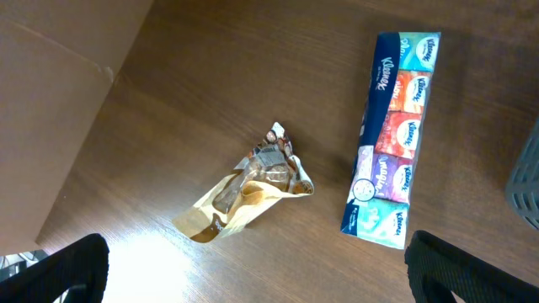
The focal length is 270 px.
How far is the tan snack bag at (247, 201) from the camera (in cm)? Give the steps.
True span ≈ 17.8 cm
Opposite edges: (204, 243), (295, 156)
Span in the image = sqrt((295 - 204)^2 + (243 - 156)^2) = 126 px
Depth = focal length * true span / span in the image = 270 * 17.8 / 126 = 38.1 cm
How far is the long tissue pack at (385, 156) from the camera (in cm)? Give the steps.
True span ≈ 26.3 cm
Opposite edges: (371, 241), (407, 33)
Span in the image = sqrt((407 - 371)^2 + (241 - 33)^2) = 211 px
Depth = focal length * true span / span in the image = 270 * 26.3 / 211 = 33.7 cm
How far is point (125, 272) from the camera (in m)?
0.485
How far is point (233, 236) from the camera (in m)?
0.433
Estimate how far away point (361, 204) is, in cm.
32.5
